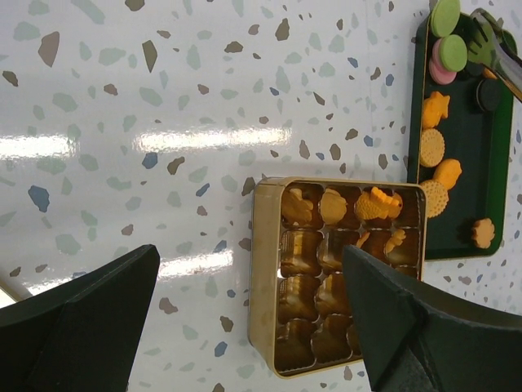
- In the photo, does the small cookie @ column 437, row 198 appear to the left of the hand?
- no
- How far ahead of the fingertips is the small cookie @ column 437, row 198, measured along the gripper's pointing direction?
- 18.5 cm in the pointing direction.
